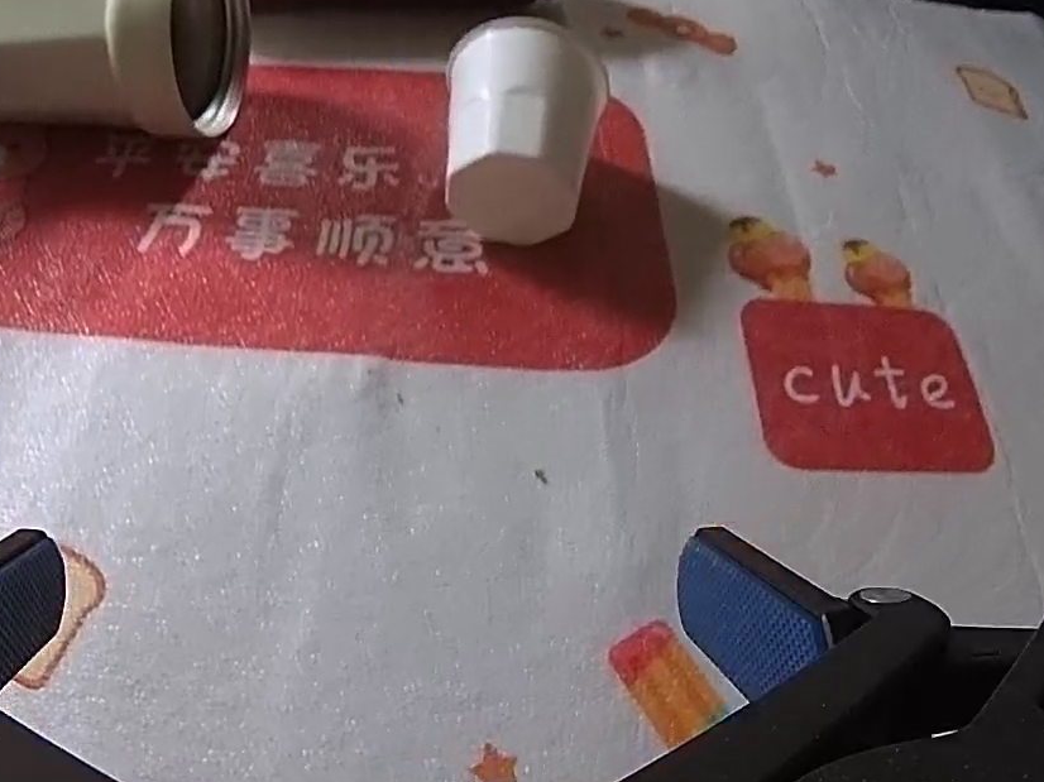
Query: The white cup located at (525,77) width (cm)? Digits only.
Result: 5.3
